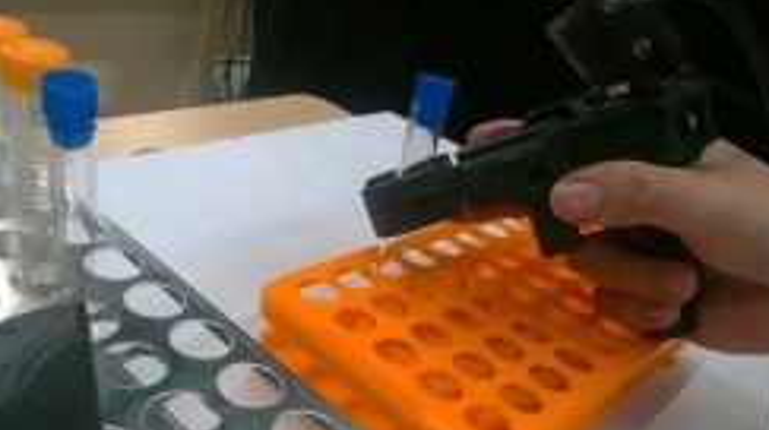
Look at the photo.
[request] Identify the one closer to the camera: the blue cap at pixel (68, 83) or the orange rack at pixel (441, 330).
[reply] It looks like the blue cap is nearer.
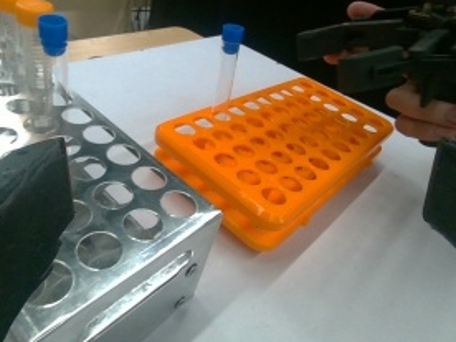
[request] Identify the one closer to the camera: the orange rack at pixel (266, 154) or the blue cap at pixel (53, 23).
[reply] It looks like the blue cap is nearer.
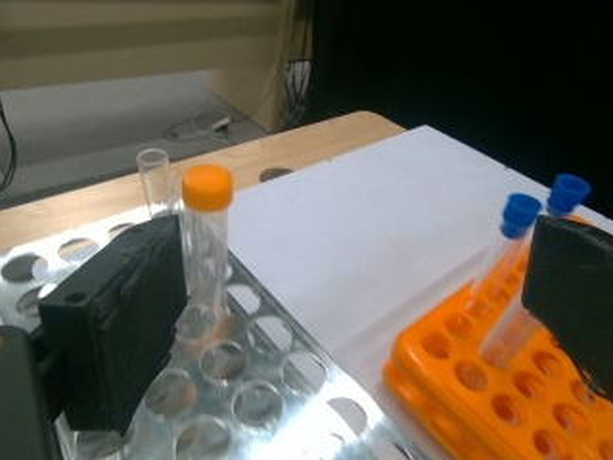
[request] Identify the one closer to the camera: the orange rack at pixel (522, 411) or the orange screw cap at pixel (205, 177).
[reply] It looks like the orange screw cap is nearer.
